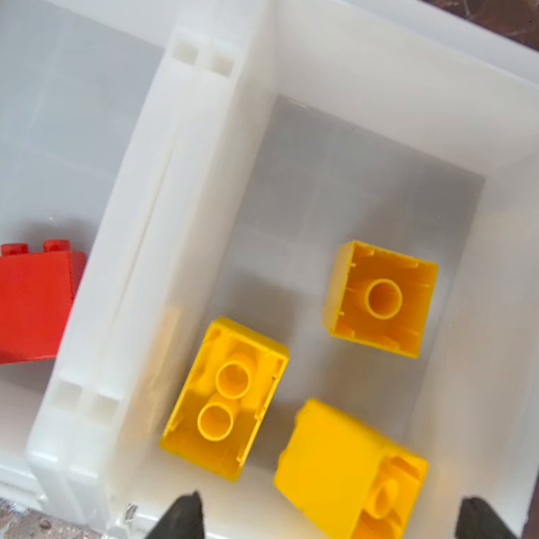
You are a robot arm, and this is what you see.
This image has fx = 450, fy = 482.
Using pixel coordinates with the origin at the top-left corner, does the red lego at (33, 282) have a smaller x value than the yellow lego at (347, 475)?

yes

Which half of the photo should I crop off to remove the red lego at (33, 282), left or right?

left

